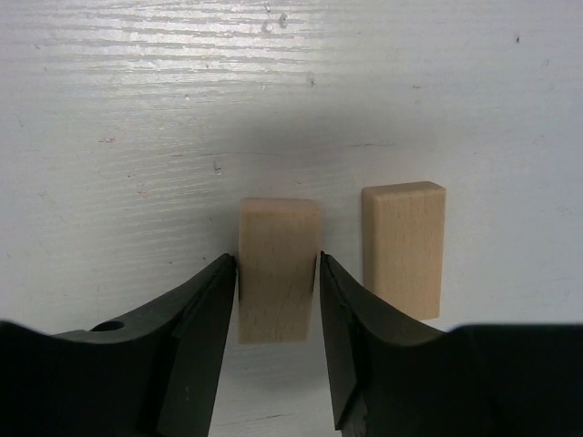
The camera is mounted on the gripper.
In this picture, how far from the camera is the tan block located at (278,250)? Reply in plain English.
The tan block located at (278,250) sits about 135 millimetres away.
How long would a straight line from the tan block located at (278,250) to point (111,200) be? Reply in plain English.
roughly 66 millimetres
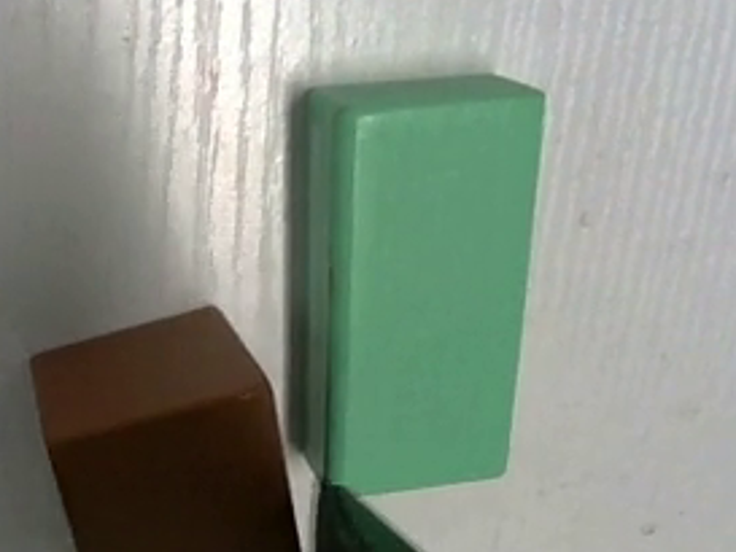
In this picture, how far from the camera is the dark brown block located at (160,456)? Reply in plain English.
The dark brown block located at (160,456) sits about 132 millimetres away.
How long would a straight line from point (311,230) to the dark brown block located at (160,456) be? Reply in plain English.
roughly 42 millimetres
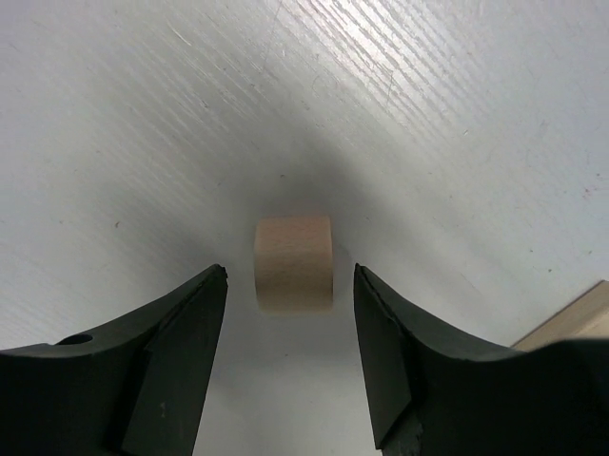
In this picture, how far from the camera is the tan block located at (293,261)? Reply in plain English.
The tan block located at (293,261) sits about 134 millimetres away.
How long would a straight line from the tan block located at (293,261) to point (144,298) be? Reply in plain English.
roughly 78 millimetres
